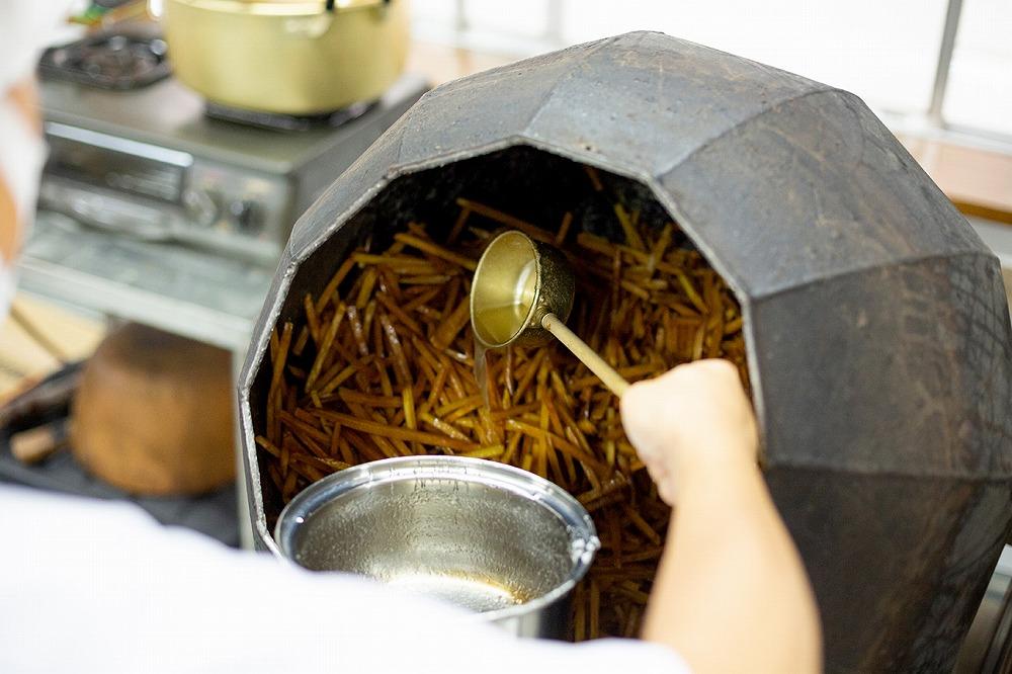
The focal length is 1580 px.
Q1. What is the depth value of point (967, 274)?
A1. 1022 mm

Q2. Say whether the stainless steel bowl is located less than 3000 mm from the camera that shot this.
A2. Yes

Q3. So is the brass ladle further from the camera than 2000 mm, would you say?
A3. No

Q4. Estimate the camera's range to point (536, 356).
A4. 1237 mm

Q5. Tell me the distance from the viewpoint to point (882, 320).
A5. 973 mm

